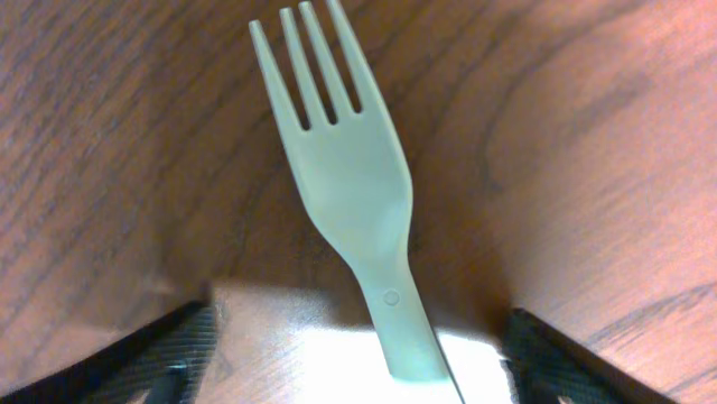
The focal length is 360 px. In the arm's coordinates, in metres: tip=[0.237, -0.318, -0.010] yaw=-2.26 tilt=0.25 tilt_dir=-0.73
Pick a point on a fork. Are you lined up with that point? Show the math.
Fork: at (344, 155)
Where the gripper would land: (354, 325)
Offset right in the image ≈ -0.002 m
Offset up in the image ≈ 0.046 m
Image right, in the arm's axes = (cos(yaw), sin(yaw)) = (cos(-2.26), sin(-2.26)) = (-0.636, -0.772)
Image up, in the arm's axes = (-sin(yaw), cos(yaw)) = (0.772, -0.636)
Move = offset right × image right + offset up × image up = -0.002 × (-0.636, -0.772) + 0.046 × (0.772, -0.636) = (0.037, -0.028) m
Target = tip + move = (0.237, -0.318) + (0.037, -0.028) = (0.274, -0.346) m
Length of the move = √(0.037² + (-0.028)²) = 0.046 m
Lined up (within 0.02 m)? 0.046 ≥ 0.02, so no
